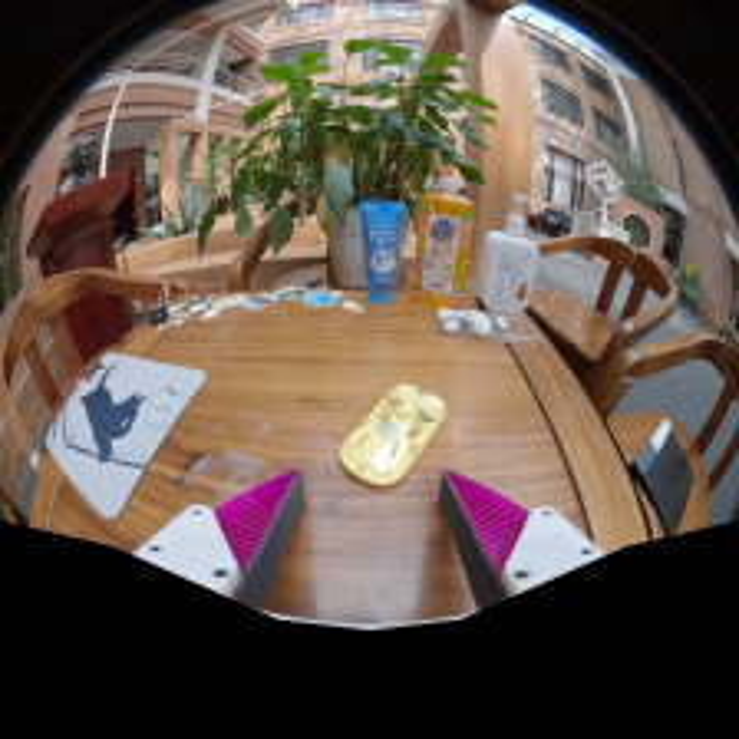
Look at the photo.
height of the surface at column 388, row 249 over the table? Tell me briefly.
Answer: Measured up from the table, the surface at column 388, row 249 is at 8.6 cm.
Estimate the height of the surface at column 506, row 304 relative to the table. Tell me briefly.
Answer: Measured up from the table, the surface at column 506, row 304 is at 2.0 cm.
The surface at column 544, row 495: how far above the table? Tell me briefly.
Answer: Relative to the table, the height of the surface at column 544, row 495 is 0.0 cm.
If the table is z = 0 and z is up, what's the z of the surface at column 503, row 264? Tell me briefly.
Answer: Measured up from the table, the surface at column 503, row 264 is at 8.6 cm.
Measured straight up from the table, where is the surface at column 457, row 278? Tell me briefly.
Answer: Measured up from the table, the surface at column 457, row 278 is at 5.4 cm.
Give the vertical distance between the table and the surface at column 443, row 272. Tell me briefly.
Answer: Measured up from the table, the surface at column 443, row 272 is at 6.1 cm.
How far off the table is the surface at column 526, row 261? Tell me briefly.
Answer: Measured up from the table, the surface at column 526, row 261 is at 9.8 cm.
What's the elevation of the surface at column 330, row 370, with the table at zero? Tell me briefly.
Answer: Measured up from the table, the surface at column 330, row 370 is at 0.0 cm.
